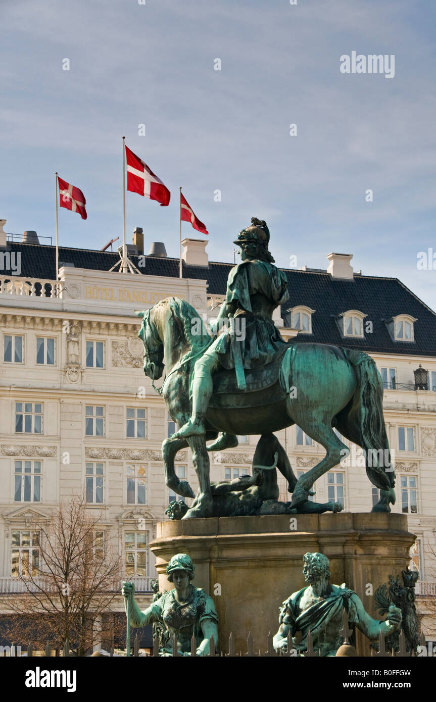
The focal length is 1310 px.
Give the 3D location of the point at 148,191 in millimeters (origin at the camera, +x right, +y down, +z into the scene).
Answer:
(-2565, -5926, 48625)

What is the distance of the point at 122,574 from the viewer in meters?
50.6

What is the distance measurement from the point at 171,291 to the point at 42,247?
6.25 metres

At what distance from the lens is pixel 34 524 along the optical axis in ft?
165

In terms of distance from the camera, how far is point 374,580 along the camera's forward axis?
1211 centimetres

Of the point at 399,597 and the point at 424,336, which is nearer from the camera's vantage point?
the point at 399,597

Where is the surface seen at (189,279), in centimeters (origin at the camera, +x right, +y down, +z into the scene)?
(-121, -301, 5516)

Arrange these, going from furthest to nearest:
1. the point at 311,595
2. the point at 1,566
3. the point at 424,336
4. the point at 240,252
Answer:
the point at 424,336 > the point at 1,566 > the point at 240,252 > the point at 311,595

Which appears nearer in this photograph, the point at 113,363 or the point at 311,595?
the point at 311,595

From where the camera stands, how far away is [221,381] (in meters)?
13.0

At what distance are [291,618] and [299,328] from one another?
161ft

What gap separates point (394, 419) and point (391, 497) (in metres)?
45.9

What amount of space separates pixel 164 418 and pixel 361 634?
142 feet

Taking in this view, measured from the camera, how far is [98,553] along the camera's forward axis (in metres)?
48.6

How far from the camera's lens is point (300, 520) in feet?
40.0

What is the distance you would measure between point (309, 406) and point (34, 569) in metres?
35.8

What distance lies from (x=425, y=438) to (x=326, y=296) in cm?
854

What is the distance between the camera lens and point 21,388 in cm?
5200

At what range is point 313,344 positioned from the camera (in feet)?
42.8

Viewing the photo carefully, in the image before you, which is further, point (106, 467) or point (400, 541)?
point (106, 467)

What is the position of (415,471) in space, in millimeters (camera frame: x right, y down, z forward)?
(8771, 5386, 58406)

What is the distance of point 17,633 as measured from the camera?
43875mm

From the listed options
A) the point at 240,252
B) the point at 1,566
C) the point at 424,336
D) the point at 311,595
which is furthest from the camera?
the point at 424,336
